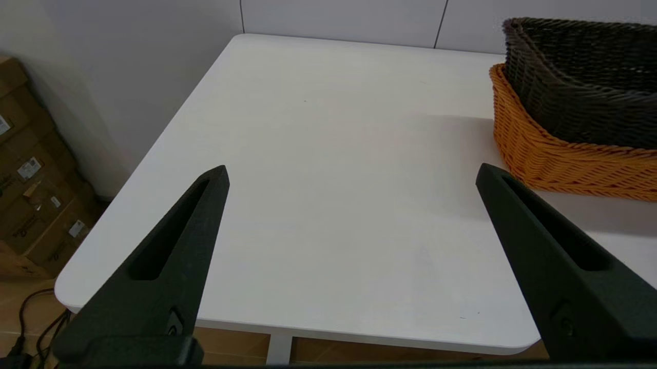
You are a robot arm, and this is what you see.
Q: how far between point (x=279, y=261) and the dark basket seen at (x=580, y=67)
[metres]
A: 0.513 m
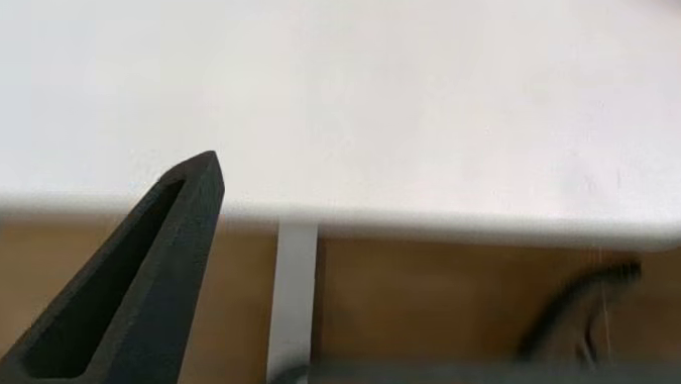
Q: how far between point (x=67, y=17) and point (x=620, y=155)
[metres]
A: 0.308 m
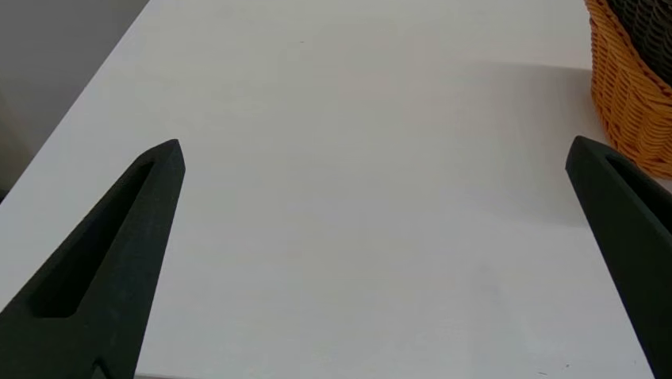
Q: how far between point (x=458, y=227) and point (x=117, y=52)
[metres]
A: 0.349 m
